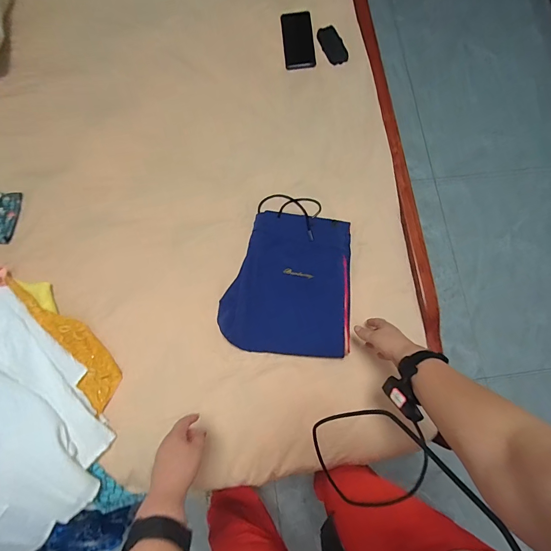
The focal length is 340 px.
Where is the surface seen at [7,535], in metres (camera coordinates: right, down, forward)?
(-0.482, 0.468, 0.619)

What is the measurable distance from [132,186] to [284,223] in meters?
0.357

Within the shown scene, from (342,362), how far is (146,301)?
438 millimetres

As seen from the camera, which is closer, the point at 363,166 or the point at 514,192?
the point at 363,166

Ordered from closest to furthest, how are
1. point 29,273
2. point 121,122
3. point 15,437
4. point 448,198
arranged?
point 15,437
point 29,273
point 121,122
point 448,198

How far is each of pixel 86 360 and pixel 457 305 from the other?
119.8cm

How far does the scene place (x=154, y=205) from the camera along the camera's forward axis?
778mm

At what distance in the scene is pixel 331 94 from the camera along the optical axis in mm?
894

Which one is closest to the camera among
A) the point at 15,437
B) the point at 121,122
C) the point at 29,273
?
the point at 15,437

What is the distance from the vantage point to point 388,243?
796 mm

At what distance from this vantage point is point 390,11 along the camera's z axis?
5.232ft

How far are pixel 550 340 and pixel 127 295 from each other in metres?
1.468

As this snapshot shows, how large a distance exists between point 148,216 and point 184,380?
1.204 ft

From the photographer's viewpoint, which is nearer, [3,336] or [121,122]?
[3,336]

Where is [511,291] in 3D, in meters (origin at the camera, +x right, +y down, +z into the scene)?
(0.915, 0.062, 1.335)

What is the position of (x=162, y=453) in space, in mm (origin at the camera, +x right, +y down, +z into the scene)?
(-156, 245, 474)

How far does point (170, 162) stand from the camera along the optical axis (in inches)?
32.11

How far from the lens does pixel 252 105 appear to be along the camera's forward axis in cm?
91.5

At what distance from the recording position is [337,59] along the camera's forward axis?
2.945 ft

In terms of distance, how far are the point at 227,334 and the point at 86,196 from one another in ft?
1.500

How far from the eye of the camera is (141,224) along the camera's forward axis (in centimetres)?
76.9

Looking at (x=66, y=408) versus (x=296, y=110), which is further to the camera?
(x=296, y=110)

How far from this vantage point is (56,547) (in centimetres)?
70.6
